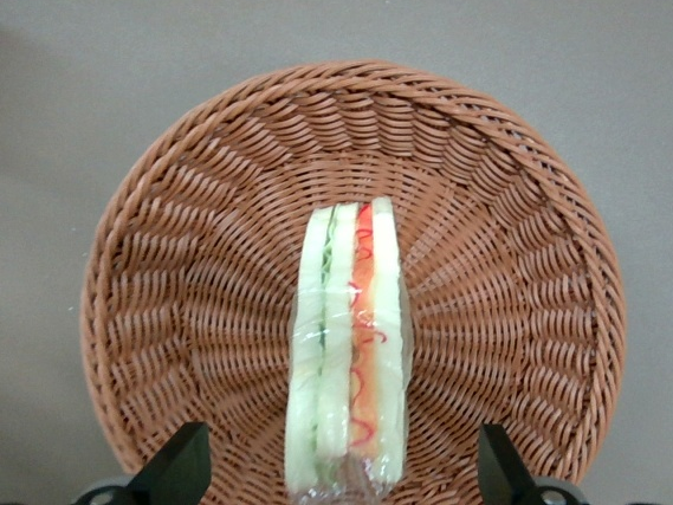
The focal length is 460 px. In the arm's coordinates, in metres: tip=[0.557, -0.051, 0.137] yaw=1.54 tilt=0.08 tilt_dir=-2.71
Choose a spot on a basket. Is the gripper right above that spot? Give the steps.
Basket: pixel (510, 291)
Spot straight below the gripper: (352, 412)
Gap right in the image: about 0.087 m
Gap up in the image: about 0.036 m
Image right, in the arm's axes = (cos(yaw), sin(yaw)) = (cos(1.54), sin(1.54)) = (0.031, 1.000)
Image up, in the arm's axes = (-sin(yaw), cos(yaw)) = (-1.000, 0.031)
Move = gap right * image right + gap up * image up = 0.087 * (0.031, 1.000) + 0.036 * (-1.000, 0.031) = (-0.033, 0.088) m
Goal = tip + move = (0.557, -0.051) + (-0.033, 0.088) = (0.524, 0.037) m
Distance to move = sqrt((-0.033)^2 + 0.088^2) = 0.094 m
Lined up (within 0.02 m)? 0.094 >= 0.02, so no
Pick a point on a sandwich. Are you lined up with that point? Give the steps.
Sandwich: pixel (348, 348)
Spot straight below the gripper: (352, 412)
Gap right in the image: about -0.002 m
Gap up in the image: about 0.024 m
Image right, in the arm's axes = (cos(yaw), sin(yaw)) = (cos(1.54), sin(1.54)) = (0.031, 1.000)
Image up, in the arm's axes = (-sin(yaw), cos(yaw)) = (-1.000, 0.031)
Move = gap right * image right + gap up * image up = -0.002 * (0.031, 1.000) + 0.024 * (-1.000, 0.031) = (-0.024, -0.001) m
Goal = tip + move = (0.557, -0.051) + (-0.024, -0.001) = (0.533, -0.052) m
Distance to move = sqrt((-0.024)^2 + (-0.001)^2) = 0.024 m
Lined up (within 0.02 m)? 0.024 >= 0.02, so no
